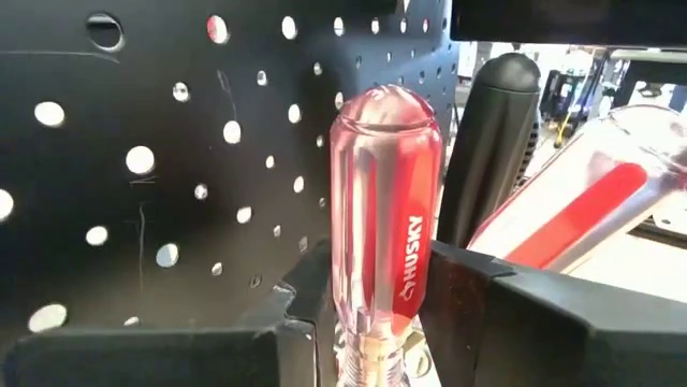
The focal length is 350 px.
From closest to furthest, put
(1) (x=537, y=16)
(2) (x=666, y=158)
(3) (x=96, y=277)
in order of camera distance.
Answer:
(3) (x=96, y=277), (2) (x=666, y=158), (1) (x=537, y=16)

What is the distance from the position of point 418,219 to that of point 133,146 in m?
0.058

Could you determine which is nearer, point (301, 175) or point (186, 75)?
point (186, 75)

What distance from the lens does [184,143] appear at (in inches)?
2.89

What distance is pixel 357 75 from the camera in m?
0.124

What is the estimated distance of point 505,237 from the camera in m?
0.113

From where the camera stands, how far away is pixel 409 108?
0.068m

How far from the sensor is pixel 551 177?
0.104 metres

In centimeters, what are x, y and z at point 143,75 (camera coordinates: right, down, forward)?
(-3.7, -2.2, 6.2)

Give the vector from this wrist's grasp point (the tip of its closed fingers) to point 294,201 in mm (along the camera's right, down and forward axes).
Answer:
(-26, -18, 0)

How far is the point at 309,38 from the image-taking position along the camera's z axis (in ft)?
0.327

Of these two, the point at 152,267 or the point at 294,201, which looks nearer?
the point at 152,267

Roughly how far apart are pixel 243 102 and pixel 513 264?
0.071m

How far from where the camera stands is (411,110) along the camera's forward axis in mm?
68

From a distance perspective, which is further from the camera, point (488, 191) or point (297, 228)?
point (488, 191)

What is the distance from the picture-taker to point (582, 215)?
0.095 meters

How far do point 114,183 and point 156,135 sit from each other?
0.038ft

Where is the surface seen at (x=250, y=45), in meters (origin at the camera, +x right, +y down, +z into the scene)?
(-0.023, -0.036, 0.083)

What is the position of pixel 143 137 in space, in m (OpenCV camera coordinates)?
(-0.039, -0.011, 0.066)

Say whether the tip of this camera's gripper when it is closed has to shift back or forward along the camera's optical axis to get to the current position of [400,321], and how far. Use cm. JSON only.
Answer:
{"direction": "back", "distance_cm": 2.7}

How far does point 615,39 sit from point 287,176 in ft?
0.421

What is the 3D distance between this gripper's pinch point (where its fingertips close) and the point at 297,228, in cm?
2.8

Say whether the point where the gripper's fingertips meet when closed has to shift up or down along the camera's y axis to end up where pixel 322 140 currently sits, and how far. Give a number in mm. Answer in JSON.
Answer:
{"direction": "up", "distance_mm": 38}

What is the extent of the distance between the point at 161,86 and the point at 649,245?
1.775ft

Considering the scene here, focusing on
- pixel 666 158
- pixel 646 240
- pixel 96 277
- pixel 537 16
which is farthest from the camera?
pixel 646 240

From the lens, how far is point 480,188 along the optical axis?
153mm

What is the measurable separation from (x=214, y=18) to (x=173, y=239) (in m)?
0.049
